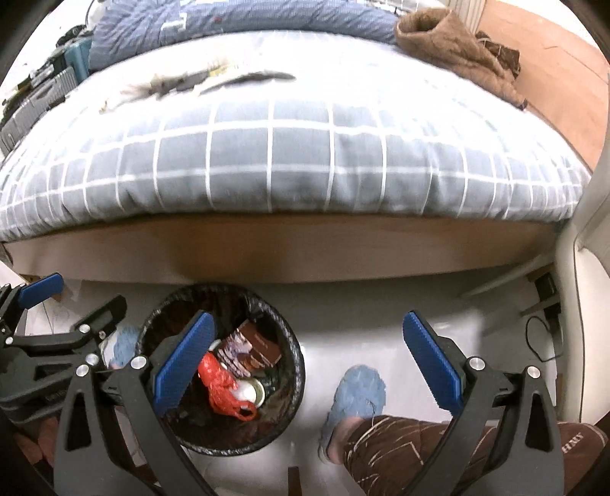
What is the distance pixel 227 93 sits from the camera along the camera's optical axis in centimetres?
17.2

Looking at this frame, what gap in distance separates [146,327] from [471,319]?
0.865 m

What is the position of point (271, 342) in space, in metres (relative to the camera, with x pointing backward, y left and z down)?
(-0.385, 0.068, 0.163)

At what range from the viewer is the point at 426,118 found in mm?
203

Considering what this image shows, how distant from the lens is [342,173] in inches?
7.16

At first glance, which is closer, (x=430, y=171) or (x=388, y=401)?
(x=430, y=171)

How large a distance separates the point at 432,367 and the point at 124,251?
361 millimetres

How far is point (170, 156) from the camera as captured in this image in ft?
0.517

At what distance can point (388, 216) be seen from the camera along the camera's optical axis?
241mm

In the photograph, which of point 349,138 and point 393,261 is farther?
point 393,261

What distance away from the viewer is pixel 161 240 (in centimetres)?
24.5

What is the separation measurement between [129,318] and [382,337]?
739 millimetres

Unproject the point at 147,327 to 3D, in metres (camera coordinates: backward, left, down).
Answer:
(-0.306, 0.270, 0.130)

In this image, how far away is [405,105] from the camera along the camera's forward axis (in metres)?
0.213

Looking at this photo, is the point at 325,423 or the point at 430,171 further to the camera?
the point at 325,423

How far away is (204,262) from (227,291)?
74 millimetres

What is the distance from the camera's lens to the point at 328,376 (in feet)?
1.711

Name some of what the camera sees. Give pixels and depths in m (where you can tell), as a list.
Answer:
- brown fuzzy garment (450, 41)
- blue slipper (358, 393): 0.457 m
- grey checked quilt (289, 163): 0.172 m
- brown patterned trouser leg (400, 454)
- pale floor (354, 316): 0.603 m
